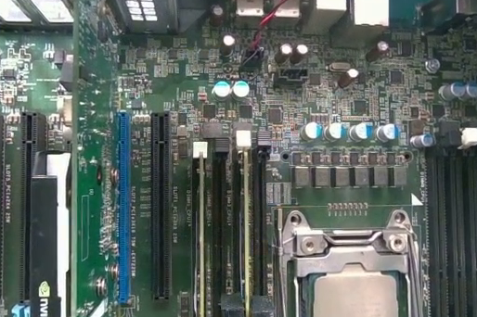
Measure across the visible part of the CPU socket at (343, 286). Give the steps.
True size ≈ 7.4 cm
Opposite edges: (279, 286), (420, 286)
Size in the image = 420 - 279 = 141 px
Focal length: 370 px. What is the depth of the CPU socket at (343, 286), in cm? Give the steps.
Depth = focal length · true size / size in the image = 370 · 7.4 / 141 = 19.4 cm
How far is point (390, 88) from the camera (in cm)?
19.6
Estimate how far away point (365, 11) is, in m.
0.166
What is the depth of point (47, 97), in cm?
18.2
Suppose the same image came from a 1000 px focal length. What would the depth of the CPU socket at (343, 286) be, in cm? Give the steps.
Depth = focal length · true size / size in the image = 1000 · 7.4 / 141 = 52.5 cm
